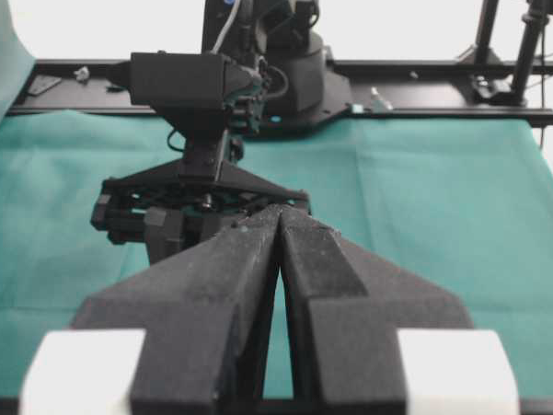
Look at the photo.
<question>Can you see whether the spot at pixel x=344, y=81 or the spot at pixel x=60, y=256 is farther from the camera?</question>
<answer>spot at pixel x=344, y=81</answer>
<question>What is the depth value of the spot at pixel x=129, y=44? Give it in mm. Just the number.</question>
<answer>873</answer>
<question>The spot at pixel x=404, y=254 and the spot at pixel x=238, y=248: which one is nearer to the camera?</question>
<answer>spot at pixel x=238, y=248</answer>
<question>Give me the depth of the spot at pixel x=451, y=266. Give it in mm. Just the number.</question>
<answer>505</answer>
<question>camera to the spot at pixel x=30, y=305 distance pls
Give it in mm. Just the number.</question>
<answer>466</answer>
